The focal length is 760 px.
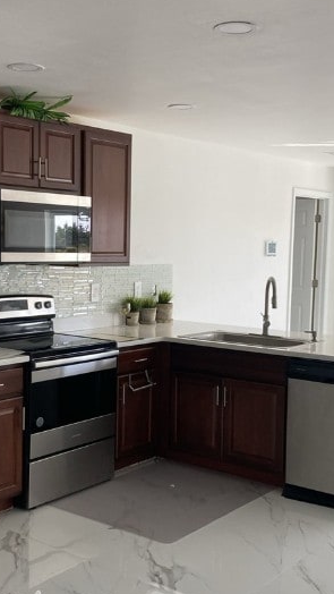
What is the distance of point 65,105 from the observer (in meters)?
4.86

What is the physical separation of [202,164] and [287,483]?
3.02 metres

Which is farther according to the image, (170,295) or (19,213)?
(170,295)

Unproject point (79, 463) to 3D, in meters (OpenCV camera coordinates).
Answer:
(-0.50, 0.95, 4.31)

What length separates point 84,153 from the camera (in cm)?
471

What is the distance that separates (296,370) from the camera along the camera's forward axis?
172 inches

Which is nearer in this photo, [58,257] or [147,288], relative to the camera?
[58,257]

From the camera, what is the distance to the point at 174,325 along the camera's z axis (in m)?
5.59

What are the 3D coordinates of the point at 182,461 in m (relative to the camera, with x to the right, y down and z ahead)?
(0.10, 1.08, 4.95)

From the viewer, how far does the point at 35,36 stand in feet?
10.6

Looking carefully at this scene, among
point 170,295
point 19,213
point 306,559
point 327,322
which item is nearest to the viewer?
point 306,559

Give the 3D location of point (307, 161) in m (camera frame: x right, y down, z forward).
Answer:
(1.43, -1.38, 7.96)

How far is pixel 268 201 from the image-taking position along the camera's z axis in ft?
24.3

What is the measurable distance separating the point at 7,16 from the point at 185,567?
2426 millimetres

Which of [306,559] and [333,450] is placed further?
[333,450]

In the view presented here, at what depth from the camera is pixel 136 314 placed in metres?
5.49

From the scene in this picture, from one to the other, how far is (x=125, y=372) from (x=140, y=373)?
172 millimetres

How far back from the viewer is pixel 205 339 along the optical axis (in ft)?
16.4

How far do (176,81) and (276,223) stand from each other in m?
3.61

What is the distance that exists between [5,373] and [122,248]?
1.56 m

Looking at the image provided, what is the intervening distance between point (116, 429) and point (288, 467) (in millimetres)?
1051

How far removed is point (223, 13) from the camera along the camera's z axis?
2.91 meters

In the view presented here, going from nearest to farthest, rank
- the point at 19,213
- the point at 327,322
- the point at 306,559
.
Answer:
the point at 306,559, the point at 19,213, the point at 327,322
